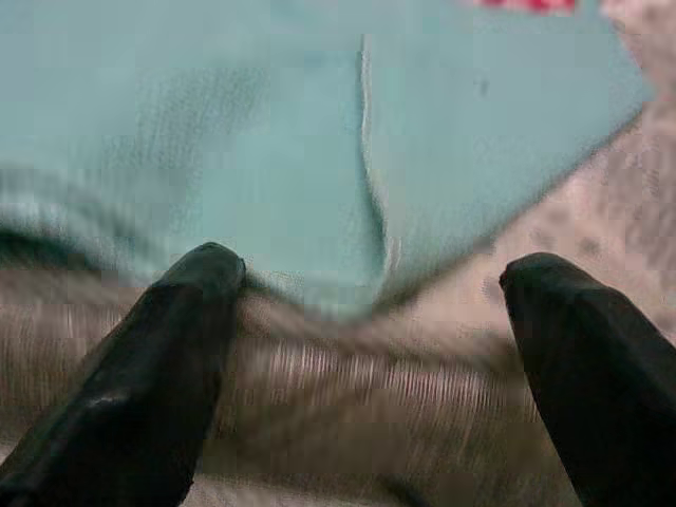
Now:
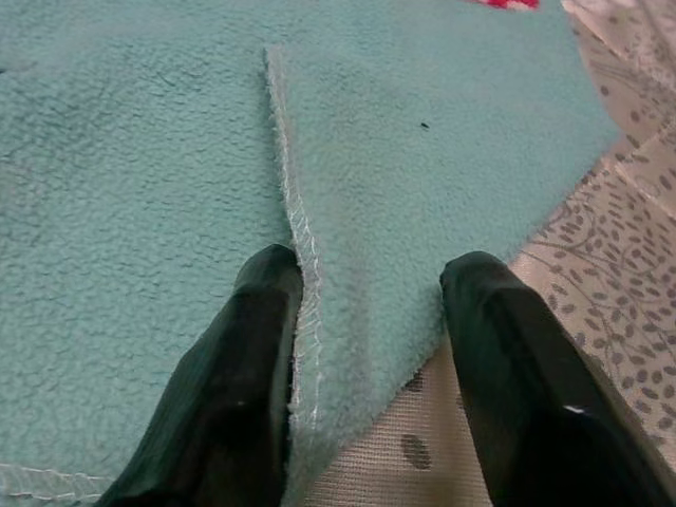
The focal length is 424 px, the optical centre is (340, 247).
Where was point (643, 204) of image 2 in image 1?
out of view
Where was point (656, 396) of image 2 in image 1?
out of view
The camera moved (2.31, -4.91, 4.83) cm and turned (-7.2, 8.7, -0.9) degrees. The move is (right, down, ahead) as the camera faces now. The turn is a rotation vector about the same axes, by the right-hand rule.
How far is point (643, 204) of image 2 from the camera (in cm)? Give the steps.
Match in image 1: out of view, so can't triangulate
Depth by eye ≈ 15.6 cm
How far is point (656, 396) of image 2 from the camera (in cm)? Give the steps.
Match in image 1: out of view, so can't triangulate
Depth by eye ≈ 11.5 cm
